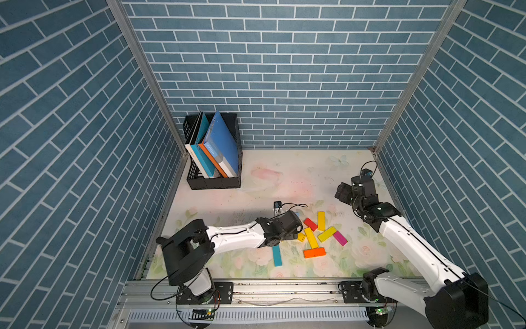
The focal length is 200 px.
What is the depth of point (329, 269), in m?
0.817
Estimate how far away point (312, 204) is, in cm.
100.0
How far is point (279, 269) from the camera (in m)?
0.811
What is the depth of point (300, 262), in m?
0.829
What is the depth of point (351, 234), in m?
0.911
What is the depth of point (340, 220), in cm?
95.7
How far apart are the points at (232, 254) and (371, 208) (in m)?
0.582
